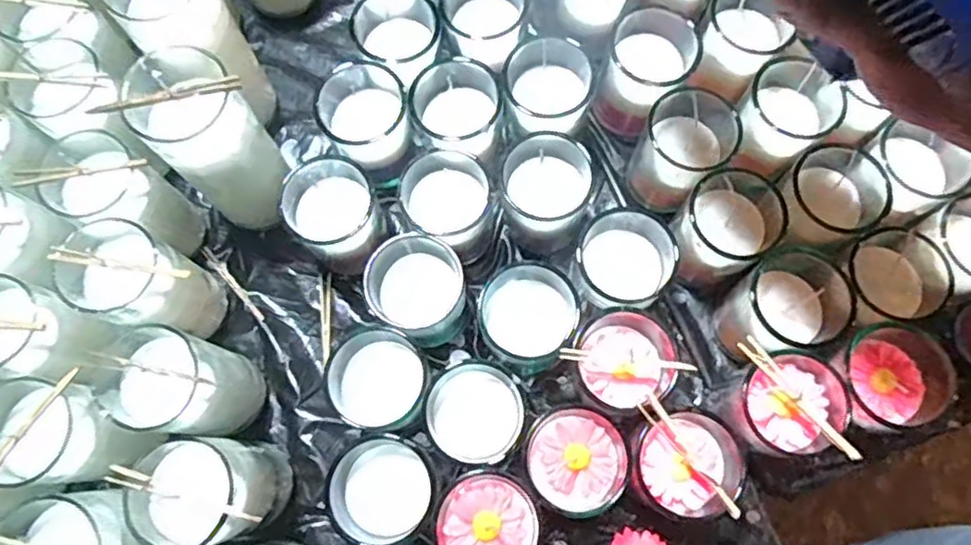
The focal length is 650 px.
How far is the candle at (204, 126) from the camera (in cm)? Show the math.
Edges: (128, 70), (280, 220)
Real size ≈ 16.5 cm
Size in pixels = √((280 − 128)² + (220 − 70)²) = 214 px
Depth = focal length × real size ÷ size in pixels = 650 × 16.5 ÷ 214 = 50.1 cm
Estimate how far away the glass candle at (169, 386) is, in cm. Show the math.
Edges: (93, 380), (267, 394)
Real size ≈ 12.8 cm
Size in pixels = √((267 − 93)² + (394 − 380)²) = 175 px
Depth = focal length × real size ÷ size in pixels = 650 × 12.8 ÷ 175 = 47.5 cm
